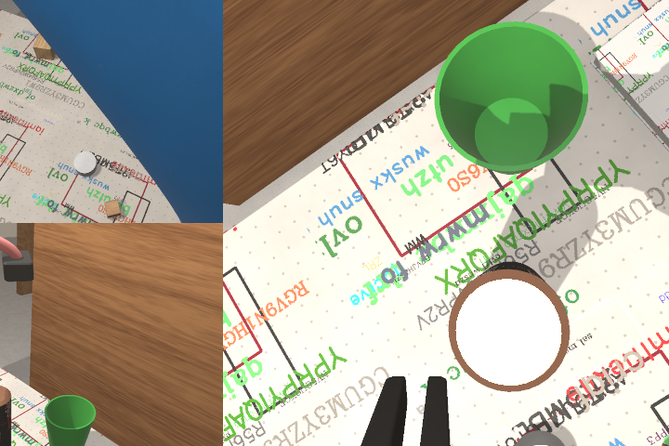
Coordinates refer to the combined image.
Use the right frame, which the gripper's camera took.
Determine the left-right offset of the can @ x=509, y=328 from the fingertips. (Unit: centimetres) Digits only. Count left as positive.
-3.0

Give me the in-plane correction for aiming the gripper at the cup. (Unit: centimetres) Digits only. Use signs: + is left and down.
-4.8, -2.8

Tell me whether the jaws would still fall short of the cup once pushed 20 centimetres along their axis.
yes

